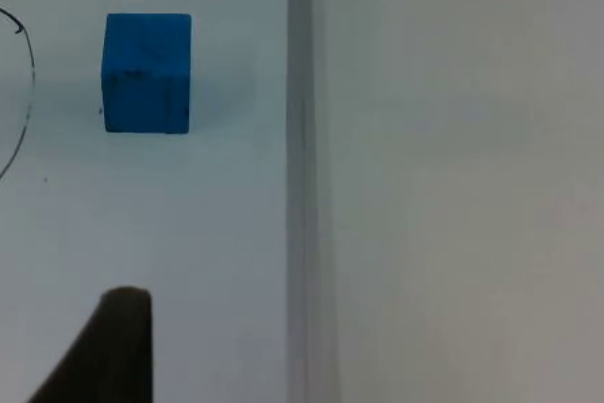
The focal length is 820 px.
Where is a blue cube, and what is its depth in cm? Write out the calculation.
Position in the image: (149, 73)
Edges: (146, 14), (146, 131)
Apparent size = 131 - 14 = 117 px
True size ≈ 6.7 cm
Distance = focal length * true size / apparent size = 820 * 6.7 / 117 = 47.0 cm
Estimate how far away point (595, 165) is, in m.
0.461
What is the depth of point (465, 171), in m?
0.459
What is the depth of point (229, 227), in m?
0.432
